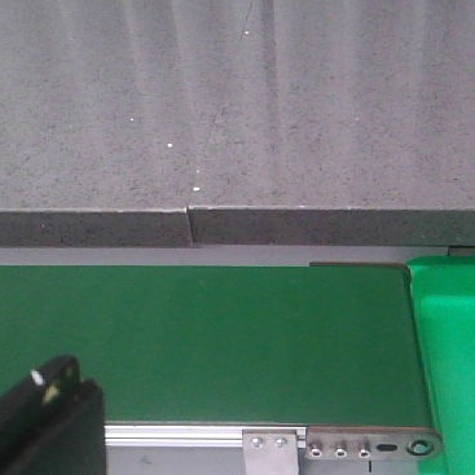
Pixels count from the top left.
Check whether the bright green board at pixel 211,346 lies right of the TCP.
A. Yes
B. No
B
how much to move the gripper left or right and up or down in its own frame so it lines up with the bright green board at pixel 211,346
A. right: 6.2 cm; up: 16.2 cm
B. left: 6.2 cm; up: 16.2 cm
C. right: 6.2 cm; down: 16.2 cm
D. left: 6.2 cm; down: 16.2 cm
D
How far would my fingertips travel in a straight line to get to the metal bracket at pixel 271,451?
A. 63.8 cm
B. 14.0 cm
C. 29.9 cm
C
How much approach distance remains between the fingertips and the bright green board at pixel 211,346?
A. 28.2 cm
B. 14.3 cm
A
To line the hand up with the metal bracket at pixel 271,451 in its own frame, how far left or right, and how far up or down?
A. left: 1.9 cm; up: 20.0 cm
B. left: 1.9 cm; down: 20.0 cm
B
